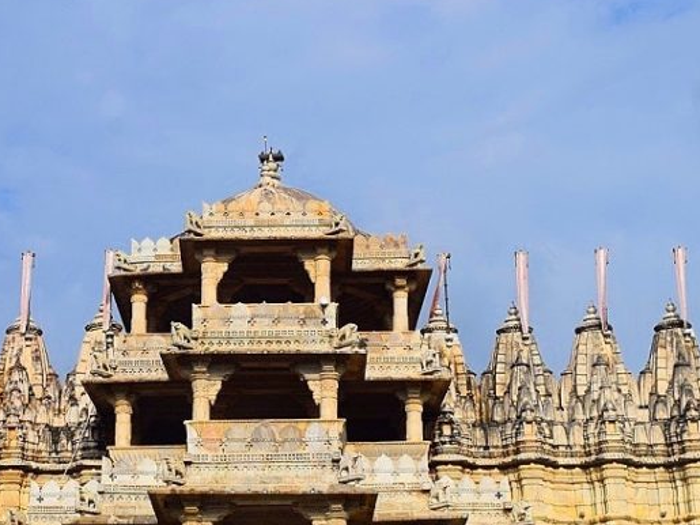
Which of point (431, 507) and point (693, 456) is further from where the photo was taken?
point (693, 456)

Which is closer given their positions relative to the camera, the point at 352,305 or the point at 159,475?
the point at 159,475

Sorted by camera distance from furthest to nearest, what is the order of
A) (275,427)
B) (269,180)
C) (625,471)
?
(625,471)
(269,180)
(275,427)

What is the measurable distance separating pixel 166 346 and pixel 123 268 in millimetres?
3082

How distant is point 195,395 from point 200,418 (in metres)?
0.58

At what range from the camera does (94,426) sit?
140 ft

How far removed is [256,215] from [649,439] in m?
14.7

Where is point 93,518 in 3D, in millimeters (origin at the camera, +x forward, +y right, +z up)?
(32674, -5153, -5152)

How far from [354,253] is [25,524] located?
9499mm

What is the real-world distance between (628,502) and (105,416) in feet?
47.5

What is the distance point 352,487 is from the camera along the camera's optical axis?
3066cm

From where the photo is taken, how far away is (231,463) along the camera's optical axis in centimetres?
3126

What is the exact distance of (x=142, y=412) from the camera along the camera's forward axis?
124 feet

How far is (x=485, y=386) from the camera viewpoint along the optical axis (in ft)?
153

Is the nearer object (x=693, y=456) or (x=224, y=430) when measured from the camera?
(x=224, y=430)

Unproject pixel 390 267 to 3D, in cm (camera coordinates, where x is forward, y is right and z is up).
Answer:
(3734, 92, -11)

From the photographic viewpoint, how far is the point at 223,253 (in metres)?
36.3

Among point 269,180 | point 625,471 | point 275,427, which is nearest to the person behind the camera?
point 275,427

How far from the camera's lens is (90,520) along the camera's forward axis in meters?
32.6

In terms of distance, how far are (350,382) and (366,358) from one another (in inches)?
54.1

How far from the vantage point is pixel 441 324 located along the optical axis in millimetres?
47154

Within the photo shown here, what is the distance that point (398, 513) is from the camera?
109ft

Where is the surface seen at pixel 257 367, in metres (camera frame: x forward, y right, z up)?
(34.54, -1.94, -2.22)
